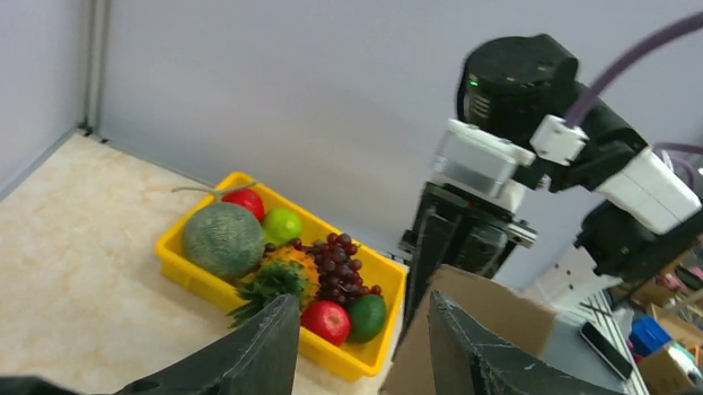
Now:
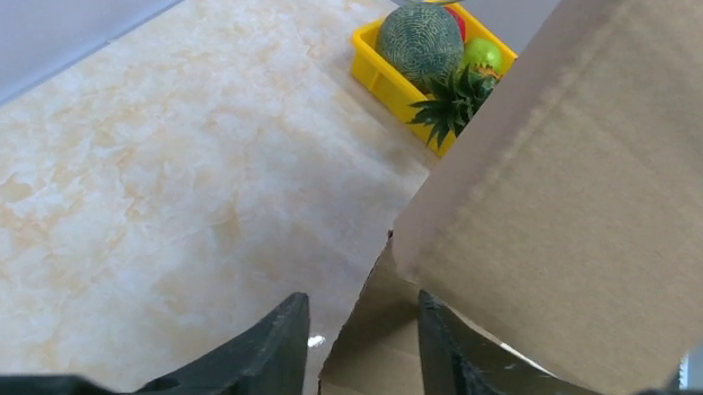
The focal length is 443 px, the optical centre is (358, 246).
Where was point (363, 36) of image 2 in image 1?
[168, 245]
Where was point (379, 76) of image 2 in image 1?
[192, 278]
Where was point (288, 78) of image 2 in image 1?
[97, 301]
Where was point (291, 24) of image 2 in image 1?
[89, 236]
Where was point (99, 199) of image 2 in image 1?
out of view
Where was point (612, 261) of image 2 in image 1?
out of view
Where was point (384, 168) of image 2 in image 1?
hidden
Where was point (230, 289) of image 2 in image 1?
out of view
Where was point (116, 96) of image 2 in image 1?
out of view
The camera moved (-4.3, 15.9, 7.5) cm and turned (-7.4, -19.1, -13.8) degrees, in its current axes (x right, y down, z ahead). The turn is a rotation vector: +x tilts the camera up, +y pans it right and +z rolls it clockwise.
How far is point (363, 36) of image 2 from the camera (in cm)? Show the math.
Match in image 1: (168, 245)
Lens distortion: small
Corrected for the turn = (168, 245) rotated by (7.4, 19.1, 13.8) degrees = (336, 164)
Shift in y = 164 - 36 = 128 px
Pixels from centre = 164 - 246 = -82 px
Depth = (focal length * move down - pixels from centre * move ahead) / shift = (443 * 15.9 - (-82) * 7.5) / 128 = (7043.7 - (-615)) / 128 = 7658.7 / 128 = 59.8 cm
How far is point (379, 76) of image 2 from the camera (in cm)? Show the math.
Match in image 1: (192, 278)
Lens distortion: small
Corrected for the turn = (192, 278) rotated by (7.4, 19.1, 13.8) degrees = (350, 200)
Shift in y = 200 - 76 = 124 px
Pixels from centre = 200 - 246 = -46 px
Depth = (focal length * move down - pixels from centre * move ahead) / shift = (443 * 15.9 - (-46) * 7.5) / 124 = (7043.7 - (-345)) / 124 = 7388.7 / 124 = 59.6 cm
